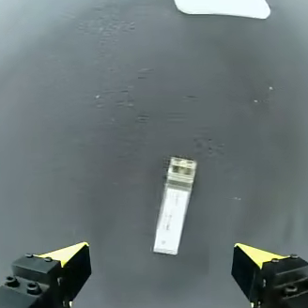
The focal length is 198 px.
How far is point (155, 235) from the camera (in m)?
0.12
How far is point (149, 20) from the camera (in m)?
0.11
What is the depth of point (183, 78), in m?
0.12
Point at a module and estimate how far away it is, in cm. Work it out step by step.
Location: (174, 206)
Edge pixels: (161, 203), (187, 209)
Size in the image = sqrt((187 - 161)**2 + (209 - 203)**2) = 27 px
Physical size ~ 1.5 cm
Distance = focal length * physical size / size in the image = 198 * 1.5 / 27 = 11.0 cm
